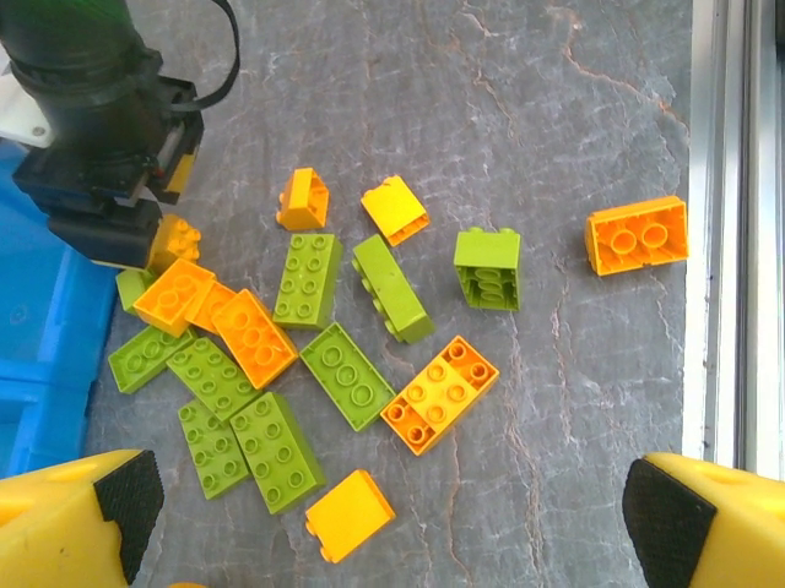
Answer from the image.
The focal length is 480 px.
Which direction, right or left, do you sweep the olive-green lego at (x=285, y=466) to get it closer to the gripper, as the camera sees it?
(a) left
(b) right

b

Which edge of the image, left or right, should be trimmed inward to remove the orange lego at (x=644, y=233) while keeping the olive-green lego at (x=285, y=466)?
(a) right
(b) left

a

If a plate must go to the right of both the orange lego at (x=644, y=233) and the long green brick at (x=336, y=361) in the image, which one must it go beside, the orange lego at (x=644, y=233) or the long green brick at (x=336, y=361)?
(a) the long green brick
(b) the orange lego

b

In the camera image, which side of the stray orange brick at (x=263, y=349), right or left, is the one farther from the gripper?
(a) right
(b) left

b

